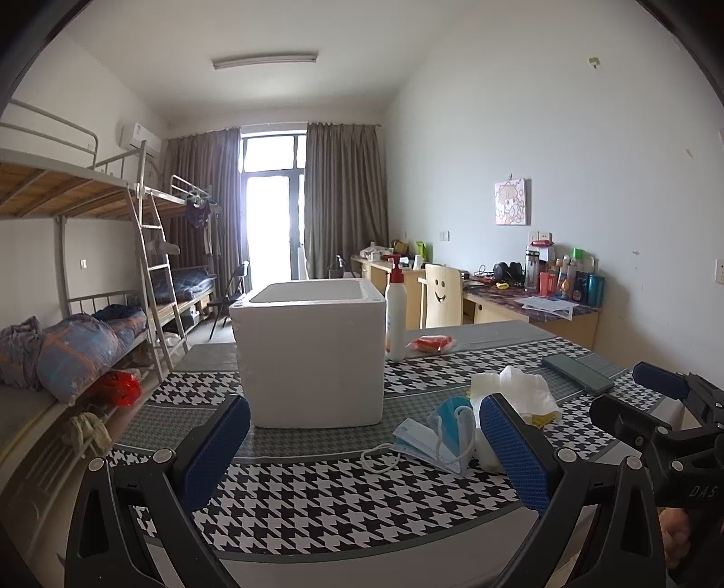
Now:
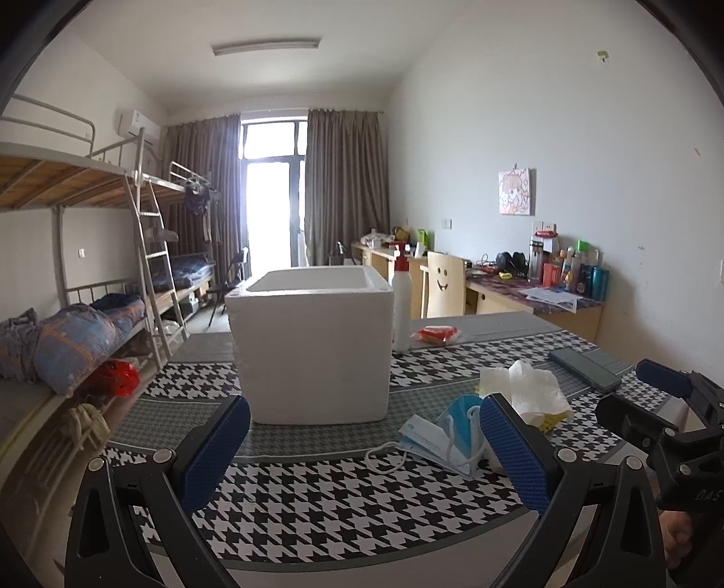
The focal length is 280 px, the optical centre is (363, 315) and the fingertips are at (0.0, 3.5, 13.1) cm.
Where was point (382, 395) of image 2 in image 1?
[377, 400]
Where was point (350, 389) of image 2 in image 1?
[346, 394]
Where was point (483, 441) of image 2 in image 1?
[472, 441]
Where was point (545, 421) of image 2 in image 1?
[533, 422]
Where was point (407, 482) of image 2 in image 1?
[400, 480]
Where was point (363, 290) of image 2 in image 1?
[357, 300]
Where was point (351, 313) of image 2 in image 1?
[346, 322]
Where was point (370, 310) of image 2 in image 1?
[364, 320]
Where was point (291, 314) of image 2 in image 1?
[290, 323]
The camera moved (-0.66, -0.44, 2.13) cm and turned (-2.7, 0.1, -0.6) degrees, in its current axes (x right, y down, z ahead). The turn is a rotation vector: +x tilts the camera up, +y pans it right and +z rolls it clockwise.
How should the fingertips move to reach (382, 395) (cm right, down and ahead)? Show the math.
Same point in image 1: (377, 400)
Lens distortion: small
Corrected for the turn = (377, 400) rotated by (2.7, -0.1, 0.6) degrees = (376, 386)
Parallax in y = 386 − 395 = -9 px, too small to triangulate
Estimated depth ≈ 30.9 cm
Right of the camera ≈ 2.1 cm
Down from the camera ≈ 9.1 cm
From the fingertips = (right, down, depth) − fingertips = (2.1, 9.1, 30.9) − (0.0, 3.5, 13.1) = (2.1, 5.6, 17.8) cm
Between the fingers? no
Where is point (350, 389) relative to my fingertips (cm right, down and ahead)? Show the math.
Same point in image 1: (346, 394)
Lens distortion: small
Corrected for the turn = (346, 394) rotated by (2.7, -0.1, 0.6) degrees = (345, 380)
Parallax in y = 380 − 389 = -9 px, too small to triangulate
Estimated depth ≈ 30.0 cm
Right of the camera ≈ -1.4 cm
Down from the camera ≈ 8.2 cm
From the fingertips = (right, down, depth) − fingertips = (-1.4, 8.2, 30.0) − (0.0, 3.5, 13.1) = (-1.4, 4.7, 16.9) cm
Between the fingers? no
